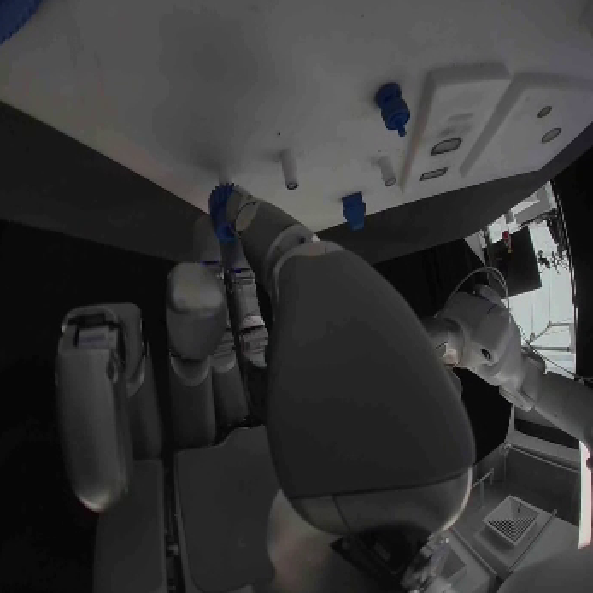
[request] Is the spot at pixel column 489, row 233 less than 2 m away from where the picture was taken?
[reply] Yes
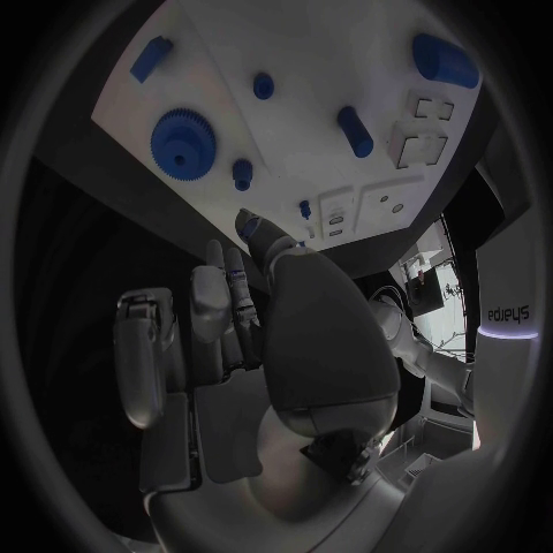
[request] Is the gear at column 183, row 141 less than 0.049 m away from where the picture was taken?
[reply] No
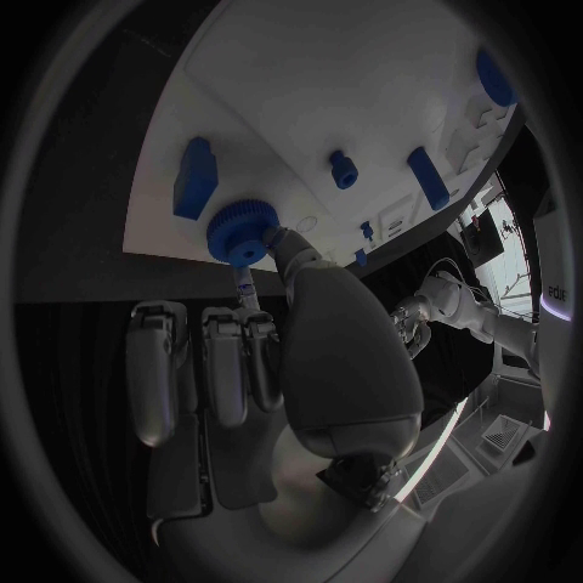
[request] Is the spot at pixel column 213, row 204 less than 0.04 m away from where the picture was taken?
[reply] No
